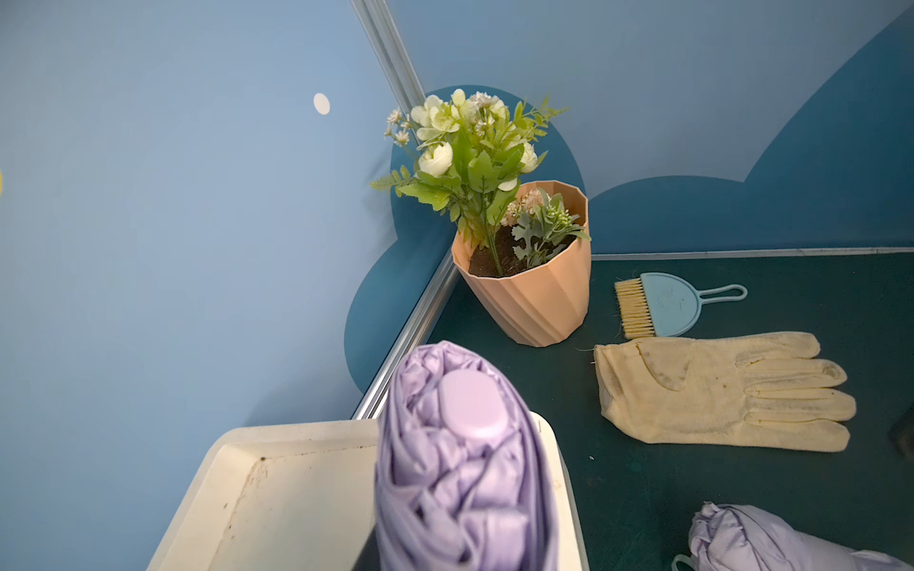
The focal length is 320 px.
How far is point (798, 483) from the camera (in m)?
0.319
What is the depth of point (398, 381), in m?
0.091
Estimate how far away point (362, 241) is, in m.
0.512
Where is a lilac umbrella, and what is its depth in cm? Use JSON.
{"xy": [464, 502], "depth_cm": 6.5}
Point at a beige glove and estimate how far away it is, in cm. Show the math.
Position in the image: (738, 391)
Opposite edges: (722, 444), (727, 338)
Span in pixels = √((727 - 722)² + (444 - 338)²) = 106 px
Actual span ≈ 12.9 cm
Distance from the camera = focal length · actual span / span in pixels = 320 · 12.9 / 106 = 38.9 cm
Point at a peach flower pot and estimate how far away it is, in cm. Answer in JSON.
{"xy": [534, 302], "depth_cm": 43.0}
